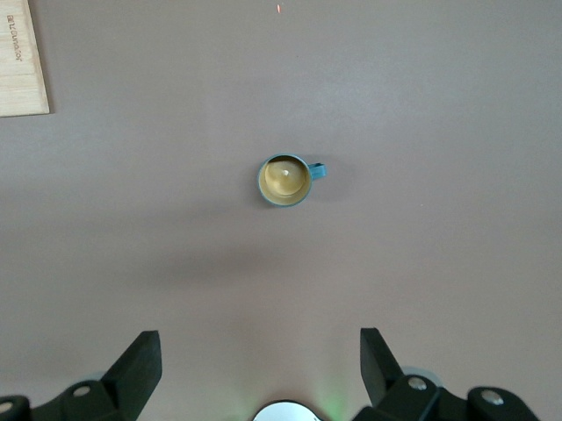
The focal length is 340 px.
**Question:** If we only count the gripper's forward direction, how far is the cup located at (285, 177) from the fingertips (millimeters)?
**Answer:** I'd say 442 millimeters.

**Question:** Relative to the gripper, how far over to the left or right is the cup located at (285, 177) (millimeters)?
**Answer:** About 20 millimeters to the right, I think.

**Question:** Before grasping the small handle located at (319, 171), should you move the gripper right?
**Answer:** yes

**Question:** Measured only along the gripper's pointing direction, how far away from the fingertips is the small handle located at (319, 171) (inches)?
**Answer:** About 16.5 inches along the axis.

